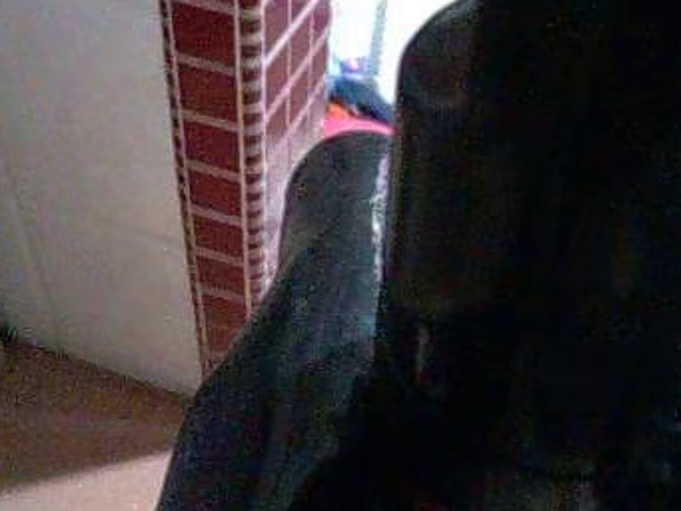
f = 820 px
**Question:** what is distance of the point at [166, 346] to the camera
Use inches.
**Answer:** Its depth is about 33.4 in.

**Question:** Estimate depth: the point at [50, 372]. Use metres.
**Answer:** I'd estimate 0.930 m.

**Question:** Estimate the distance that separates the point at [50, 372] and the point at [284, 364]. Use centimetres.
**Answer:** Just about 92.6 cm.

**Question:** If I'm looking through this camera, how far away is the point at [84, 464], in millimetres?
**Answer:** 870 mm, roughly.

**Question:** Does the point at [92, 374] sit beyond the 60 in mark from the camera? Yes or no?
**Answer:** No.

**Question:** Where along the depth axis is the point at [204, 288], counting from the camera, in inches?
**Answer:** The depth is 29.3 in.

